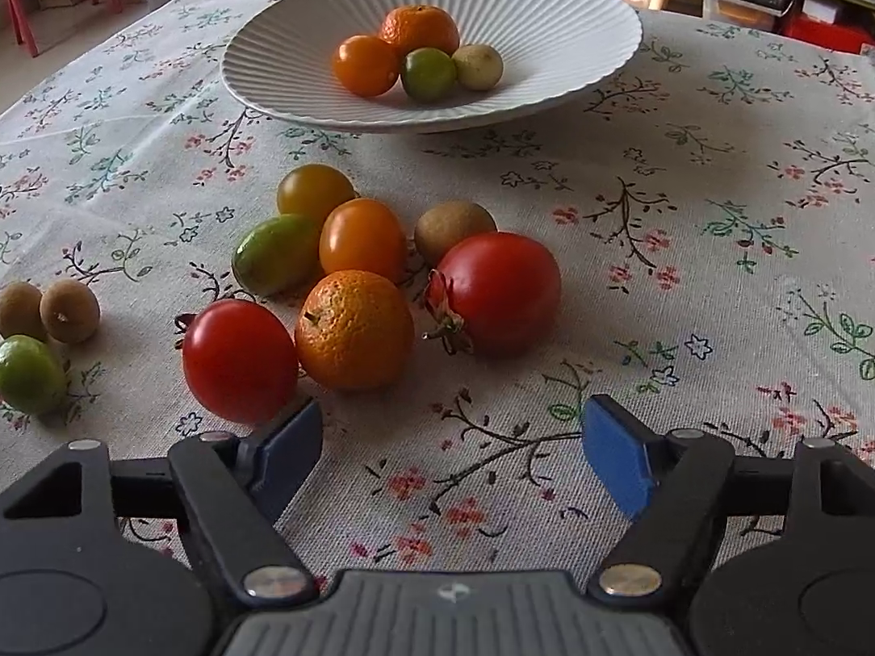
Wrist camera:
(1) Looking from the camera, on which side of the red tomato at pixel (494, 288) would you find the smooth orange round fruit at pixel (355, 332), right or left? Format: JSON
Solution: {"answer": "left"}
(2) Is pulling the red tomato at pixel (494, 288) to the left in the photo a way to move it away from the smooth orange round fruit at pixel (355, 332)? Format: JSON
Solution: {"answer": "no"}
